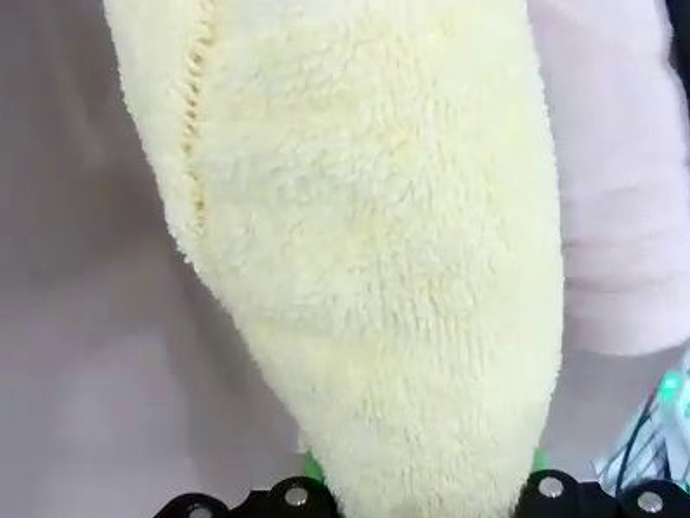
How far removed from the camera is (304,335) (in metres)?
0.099

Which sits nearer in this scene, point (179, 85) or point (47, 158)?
point (179, 85)

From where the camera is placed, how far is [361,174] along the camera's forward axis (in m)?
0.088

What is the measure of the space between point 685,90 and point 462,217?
0.336m

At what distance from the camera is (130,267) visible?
194 mm

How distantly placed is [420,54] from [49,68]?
0.138 metres

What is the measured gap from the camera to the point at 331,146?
3.42 inches

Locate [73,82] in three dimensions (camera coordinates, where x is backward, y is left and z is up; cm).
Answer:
(-17.7, 8.5, 5.3)

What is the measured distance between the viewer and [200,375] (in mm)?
210

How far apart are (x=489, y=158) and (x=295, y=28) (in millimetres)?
34

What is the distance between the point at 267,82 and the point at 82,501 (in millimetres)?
168

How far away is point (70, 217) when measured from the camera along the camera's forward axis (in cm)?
18.2

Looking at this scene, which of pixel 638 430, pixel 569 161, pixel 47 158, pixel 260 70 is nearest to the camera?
pixel 260 70

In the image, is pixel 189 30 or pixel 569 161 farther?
pixel 569 161

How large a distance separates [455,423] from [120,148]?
0.140 m

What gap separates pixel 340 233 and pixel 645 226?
0.595 feet

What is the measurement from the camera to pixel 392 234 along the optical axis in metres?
0.091

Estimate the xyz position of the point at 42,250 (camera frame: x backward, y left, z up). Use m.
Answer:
(-0.179, 0.093, 0.002)

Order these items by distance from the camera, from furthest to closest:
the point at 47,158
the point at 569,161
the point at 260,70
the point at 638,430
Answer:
1. the point at 638,430
2. the point at 569,161
3. the point at 47,158
4. the point at 260,70

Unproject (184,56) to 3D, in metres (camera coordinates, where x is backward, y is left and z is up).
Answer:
(-0.089, 0.024, 0.030)

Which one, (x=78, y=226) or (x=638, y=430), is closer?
(x=78, y=226)

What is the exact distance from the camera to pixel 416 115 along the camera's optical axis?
0.280 ft

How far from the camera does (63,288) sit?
0.183 meters
